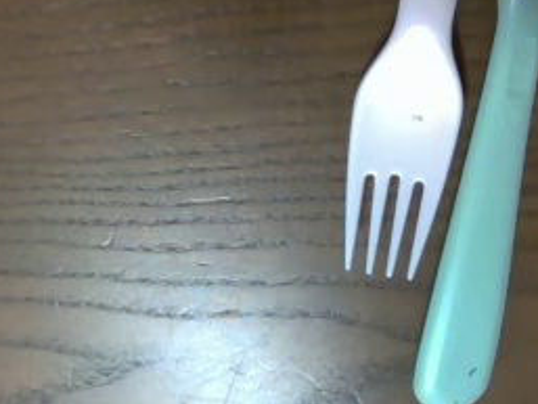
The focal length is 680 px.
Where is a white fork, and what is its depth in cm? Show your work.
Location: (411, 91)
Opposite edges: (359, 90), (461, 101)
Size in the image = sqrt((461 - 359)^2 + (101 - 90)^2) = 103 px
Actual size: about 2.4 cm
Depth = focal length * actual size / size in the image = 680 * 2.4 / 103 = 15.8 cm
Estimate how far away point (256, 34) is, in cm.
16.1
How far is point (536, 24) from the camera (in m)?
0.151
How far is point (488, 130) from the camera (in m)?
0.160
